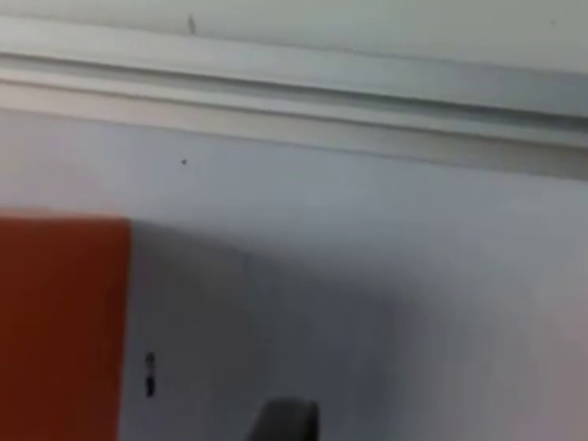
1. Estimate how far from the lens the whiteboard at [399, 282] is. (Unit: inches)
The camera is 6.3 in from the whiteboard at [399, 282].
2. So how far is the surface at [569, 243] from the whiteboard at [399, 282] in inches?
The distance is about 1.1 in.
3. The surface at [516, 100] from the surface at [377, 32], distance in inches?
The distance is about 1.0 in.
